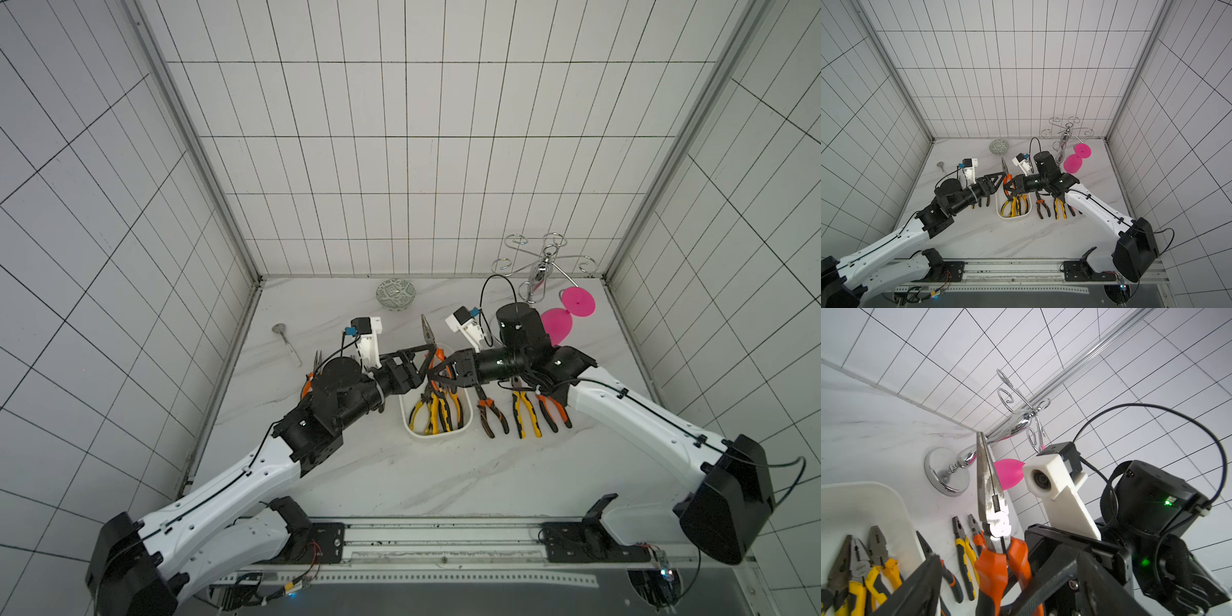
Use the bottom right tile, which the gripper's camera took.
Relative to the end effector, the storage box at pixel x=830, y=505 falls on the left.
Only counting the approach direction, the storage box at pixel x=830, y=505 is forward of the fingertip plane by 5.7 inches.
